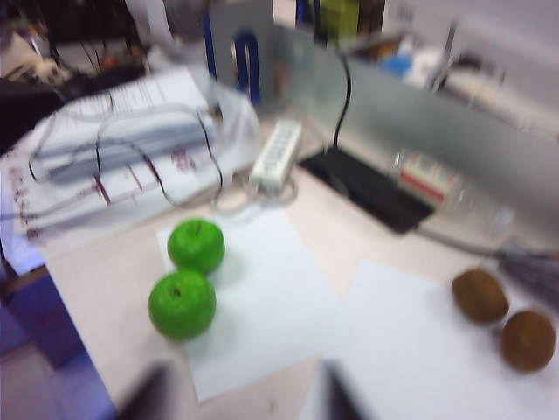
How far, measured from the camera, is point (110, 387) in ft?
0.267

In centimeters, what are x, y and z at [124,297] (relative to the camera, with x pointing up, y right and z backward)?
(-12.3, -22.3, -55.5)

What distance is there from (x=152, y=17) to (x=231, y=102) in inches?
12.51

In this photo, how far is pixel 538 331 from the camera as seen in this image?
0.445 m

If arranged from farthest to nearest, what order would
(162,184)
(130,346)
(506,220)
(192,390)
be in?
(162,184)
(506,220)
(130,346)
(192,390)

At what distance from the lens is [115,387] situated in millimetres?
82

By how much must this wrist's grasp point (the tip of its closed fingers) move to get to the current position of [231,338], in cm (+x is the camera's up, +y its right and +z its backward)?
(-12.7, -5.8, -41.0)

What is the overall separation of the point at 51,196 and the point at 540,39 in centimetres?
83.6

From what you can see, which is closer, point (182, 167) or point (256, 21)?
point (182, 167)

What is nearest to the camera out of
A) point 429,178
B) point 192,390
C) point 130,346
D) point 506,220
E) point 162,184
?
point 192,390

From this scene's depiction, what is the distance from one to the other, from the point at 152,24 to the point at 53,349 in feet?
3.355

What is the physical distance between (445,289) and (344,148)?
0.369 m

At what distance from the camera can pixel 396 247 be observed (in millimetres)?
617

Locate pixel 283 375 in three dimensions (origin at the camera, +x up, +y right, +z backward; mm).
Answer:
(-196, -1, -468)

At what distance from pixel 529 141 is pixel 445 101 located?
14.0 cm

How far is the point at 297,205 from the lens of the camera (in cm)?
69.4

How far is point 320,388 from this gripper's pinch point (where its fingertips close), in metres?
0.401

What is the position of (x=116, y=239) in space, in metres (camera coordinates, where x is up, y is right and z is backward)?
(-0.049, -0.268, -0.637)

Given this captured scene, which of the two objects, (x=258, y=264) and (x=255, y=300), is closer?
(x=255, y=300)

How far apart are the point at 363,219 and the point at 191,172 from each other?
0.315 meters

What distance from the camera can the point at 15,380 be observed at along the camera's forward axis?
1.302 meters

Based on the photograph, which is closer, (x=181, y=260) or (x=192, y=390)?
(x=192, y=390)

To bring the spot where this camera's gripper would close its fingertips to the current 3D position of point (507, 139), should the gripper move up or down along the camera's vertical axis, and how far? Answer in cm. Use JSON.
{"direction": "up", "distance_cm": 13.8}

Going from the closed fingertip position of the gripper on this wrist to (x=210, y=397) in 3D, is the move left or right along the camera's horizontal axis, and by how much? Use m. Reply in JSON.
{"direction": "left", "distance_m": 0.074}

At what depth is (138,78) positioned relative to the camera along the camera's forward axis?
39.15 inches

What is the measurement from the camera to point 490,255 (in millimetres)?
599

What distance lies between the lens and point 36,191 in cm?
69.0
